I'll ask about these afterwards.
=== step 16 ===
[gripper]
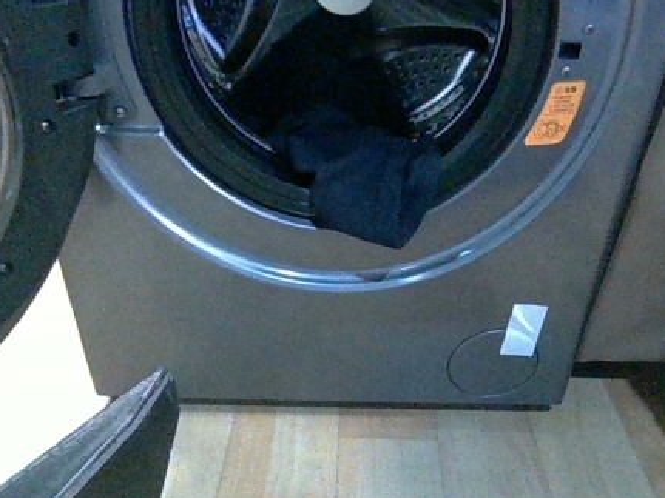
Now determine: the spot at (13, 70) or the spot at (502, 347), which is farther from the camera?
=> spot at (502, 347)
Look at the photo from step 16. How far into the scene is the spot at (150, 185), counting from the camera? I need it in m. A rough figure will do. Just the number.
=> 0.64
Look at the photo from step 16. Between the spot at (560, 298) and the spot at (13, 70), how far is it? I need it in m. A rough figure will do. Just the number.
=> 0.58
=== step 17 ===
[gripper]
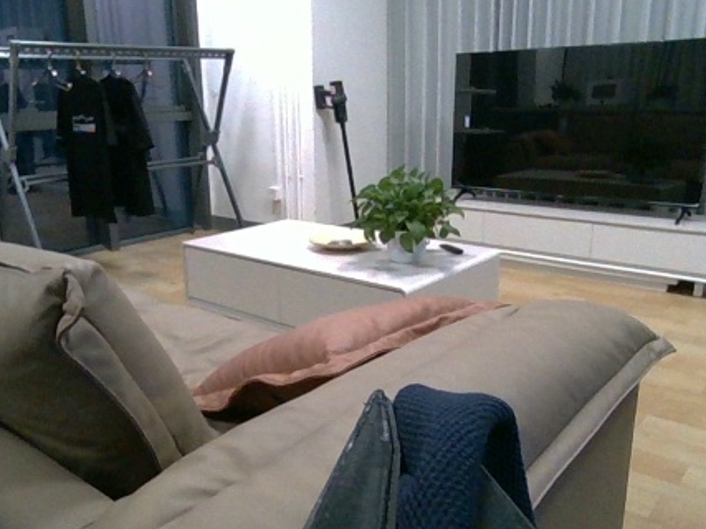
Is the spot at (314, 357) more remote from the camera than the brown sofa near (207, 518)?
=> yes
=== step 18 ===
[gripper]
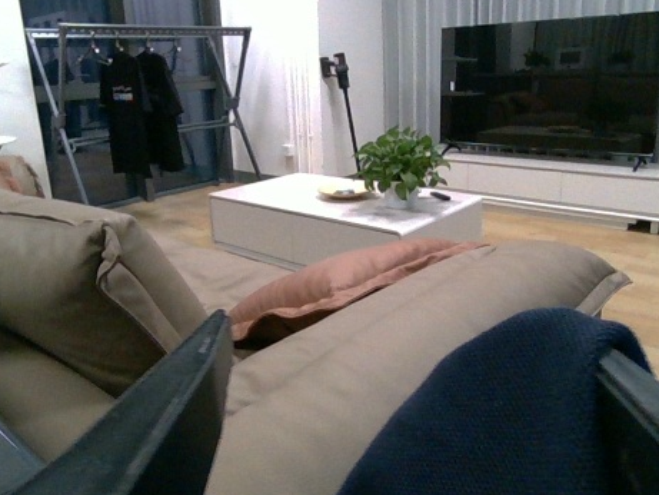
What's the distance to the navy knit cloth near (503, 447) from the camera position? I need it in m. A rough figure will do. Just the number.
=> 0.09
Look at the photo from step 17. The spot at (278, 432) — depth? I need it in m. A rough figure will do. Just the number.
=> 0.66
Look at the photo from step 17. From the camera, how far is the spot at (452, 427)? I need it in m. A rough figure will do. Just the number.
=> 0.08
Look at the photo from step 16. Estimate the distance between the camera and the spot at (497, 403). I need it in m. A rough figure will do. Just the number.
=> 0.79
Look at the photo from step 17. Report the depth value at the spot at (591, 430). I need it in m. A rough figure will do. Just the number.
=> 0.80
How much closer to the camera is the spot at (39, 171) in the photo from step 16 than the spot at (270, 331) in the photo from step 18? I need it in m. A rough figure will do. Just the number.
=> 0.56
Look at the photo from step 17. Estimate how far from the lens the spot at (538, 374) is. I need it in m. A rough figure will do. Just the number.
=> 0.79
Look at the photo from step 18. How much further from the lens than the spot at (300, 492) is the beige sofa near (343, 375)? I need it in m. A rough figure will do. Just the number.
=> 0.14
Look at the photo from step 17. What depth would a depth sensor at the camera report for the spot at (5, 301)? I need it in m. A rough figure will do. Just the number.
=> 0.61
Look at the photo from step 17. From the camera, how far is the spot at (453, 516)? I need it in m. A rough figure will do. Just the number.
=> 0.07
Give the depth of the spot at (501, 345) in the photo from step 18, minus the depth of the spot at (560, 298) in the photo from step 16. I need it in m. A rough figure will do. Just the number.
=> -0.60
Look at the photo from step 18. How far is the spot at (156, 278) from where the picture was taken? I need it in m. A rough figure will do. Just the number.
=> 0.67
